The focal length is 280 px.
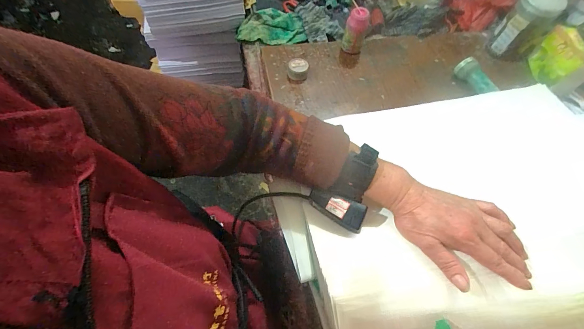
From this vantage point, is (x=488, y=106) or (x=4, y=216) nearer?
(x=4, y=216)

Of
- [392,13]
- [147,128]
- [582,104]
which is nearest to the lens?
[147,128]

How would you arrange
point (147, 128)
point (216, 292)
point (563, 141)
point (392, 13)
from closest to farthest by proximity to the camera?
point (147, 128) → point (216, 292) → point (563, 141) → point (392, 13)

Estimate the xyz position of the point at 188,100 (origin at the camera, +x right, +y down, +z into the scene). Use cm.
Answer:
(-9.8, -6.1, 26.3)

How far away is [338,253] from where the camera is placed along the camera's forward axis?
316 millimetres

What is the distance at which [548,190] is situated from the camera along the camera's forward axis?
37.9 centimetres

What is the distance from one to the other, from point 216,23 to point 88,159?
2.531ft

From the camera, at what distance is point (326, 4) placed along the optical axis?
0.780 m

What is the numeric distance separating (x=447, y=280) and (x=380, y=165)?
13.8cm

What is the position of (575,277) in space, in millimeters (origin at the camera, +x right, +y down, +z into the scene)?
(319, 127, 312)

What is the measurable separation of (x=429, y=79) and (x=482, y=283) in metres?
0.502

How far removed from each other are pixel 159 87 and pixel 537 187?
0.488 m

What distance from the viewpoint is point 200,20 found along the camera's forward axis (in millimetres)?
782

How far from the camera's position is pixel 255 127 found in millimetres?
311

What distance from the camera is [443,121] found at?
18.34 inches

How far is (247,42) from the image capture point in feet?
2.491

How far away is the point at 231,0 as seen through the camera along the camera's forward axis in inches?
29.92

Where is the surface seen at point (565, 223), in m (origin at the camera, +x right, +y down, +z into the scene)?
(0.342, 0.073, 0.346)

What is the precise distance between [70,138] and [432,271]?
0.323 metres

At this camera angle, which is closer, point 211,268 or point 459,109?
point 211,268

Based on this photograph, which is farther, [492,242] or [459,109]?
[459,109]

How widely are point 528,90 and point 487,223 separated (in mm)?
360

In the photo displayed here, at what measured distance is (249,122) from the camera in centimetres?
31.0
